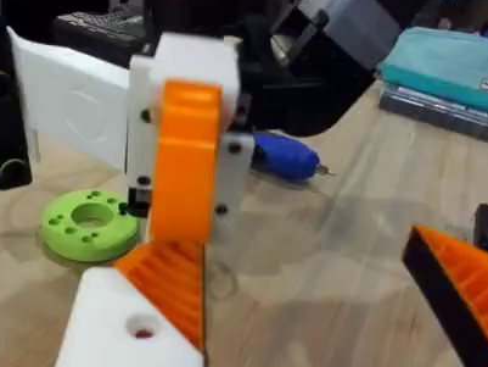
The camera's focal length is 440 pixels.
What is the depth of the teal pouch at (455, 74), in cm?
72.5
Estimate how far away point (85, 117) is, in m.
0.260
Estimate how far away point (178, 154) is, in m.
0.150
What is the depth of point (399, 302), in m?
0.402
